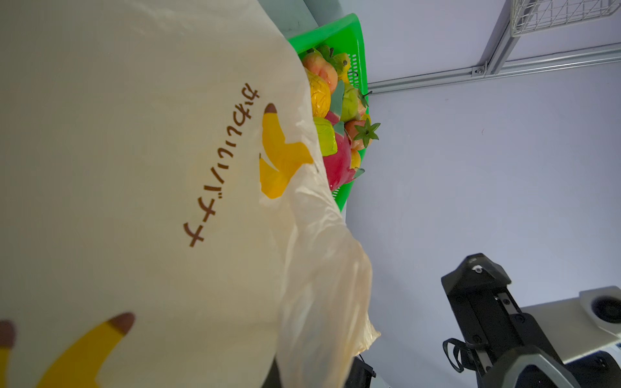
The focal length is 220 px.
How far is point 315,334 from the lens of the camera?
74mm

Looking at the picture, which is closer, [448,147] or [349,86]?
[349,86]

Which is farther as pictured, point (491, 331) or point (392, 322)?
point (392, 322)

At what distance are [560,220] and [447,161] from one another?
0.295 meters

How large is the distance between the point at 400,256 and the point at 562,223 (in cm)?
41.1

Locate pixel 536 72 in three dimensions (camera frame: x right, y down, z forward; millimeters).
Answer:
(631, -301, 595)

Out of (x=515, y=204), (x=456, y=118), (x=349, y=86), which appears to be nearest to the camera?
(x=349, y=86)

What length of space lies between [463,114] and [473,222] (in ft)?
1.012

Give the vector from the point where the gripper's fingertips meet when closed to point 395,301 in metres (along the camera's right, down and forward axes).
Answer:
(0.313, 0.305, 0.659)

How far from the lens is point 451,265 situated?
0.680m

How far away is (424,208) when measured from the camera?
0.717m

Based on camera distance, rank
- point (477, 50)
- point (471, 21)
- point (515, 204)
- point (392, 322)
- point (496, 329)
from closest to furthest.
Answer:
point (496, 329) → point (471, 21) → point (477, 50) → point (515, 204) → point (392, 322)

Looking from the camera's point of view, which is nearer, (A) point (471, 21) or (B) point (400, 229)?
(A) point (471, 21)

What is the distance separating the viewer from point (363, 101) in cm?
44.8

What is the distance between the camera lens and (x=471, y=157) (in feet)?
2.171

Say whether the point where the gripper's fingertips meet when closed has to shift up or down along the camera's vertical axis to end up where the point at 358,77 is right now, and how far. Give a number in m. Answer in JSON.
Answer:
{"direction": "up", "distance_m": 0.293}

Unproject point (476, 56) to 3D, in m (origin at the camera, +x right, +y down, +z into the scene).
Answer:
(0.470, -0.345, 0.597)

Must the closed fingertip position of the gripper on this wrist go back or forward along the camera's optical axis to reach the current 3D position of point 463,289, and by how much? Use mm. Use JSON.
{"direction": "forward", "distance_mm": 163}

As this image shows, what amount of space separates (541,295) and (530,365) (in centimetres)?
62.2

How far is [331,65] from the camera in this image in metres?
0.301

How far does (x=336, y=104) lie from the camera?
340mm

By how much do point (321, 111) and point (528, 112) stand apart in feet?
2.289

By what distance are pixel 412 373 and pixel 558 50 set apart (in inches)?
37.73

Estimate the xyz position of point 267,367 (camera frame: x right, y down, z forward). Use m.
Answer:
(-0.015, 0.067, 0.088)

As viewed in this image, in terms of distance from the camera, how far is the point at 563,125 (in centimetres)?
57.1

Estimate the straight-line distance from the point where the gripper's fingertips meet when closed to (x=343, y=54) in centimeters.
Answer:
35.7

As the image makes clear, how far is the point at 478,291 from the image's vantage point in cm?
25.8
